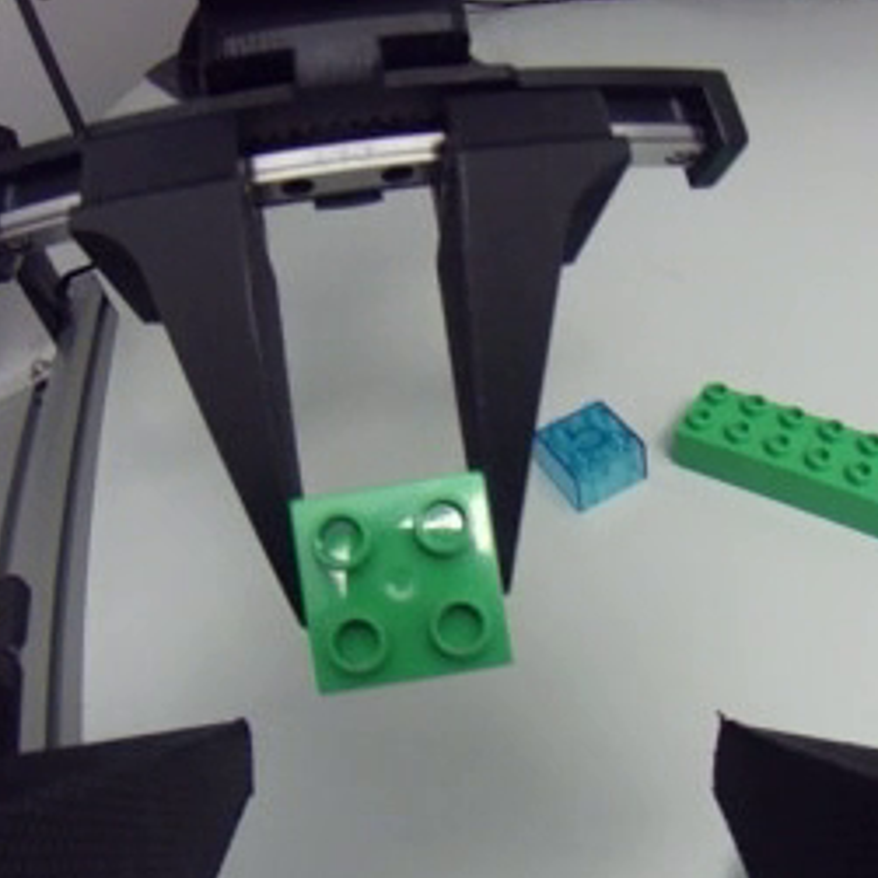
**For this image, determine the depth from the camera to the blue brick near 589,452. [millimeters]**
291 millimeters.

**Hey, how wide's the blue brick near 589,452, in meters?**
0.033 meters.

